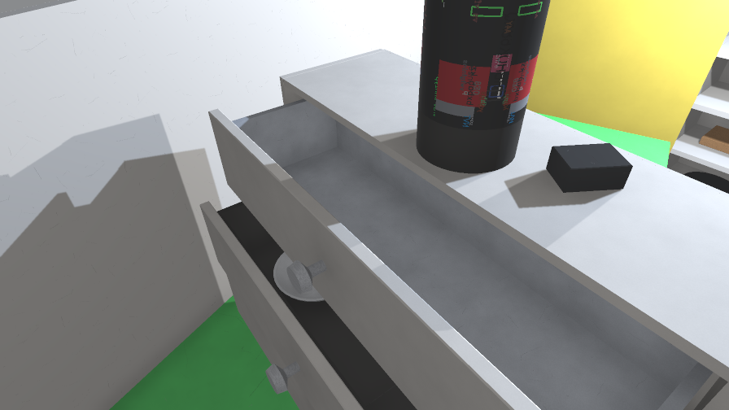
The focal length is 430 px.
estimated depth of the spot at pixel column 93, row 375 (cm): 63.2
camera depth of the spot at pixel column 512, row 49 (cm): 29.6
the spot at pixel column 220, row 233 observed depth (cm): 49.1
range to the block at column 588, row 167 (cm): 32.1
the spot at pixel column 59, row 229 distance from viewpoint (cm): 52.5
